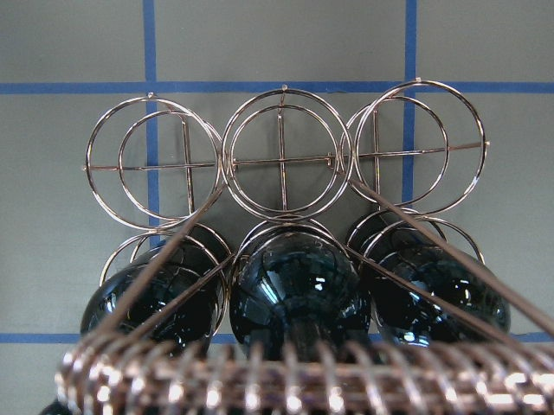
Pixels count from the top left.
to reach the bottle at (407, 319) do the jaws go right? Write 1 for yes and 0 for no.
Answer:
1
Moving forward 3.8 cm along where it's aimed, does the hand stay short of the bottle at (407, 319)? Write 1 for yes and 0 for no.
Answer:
1
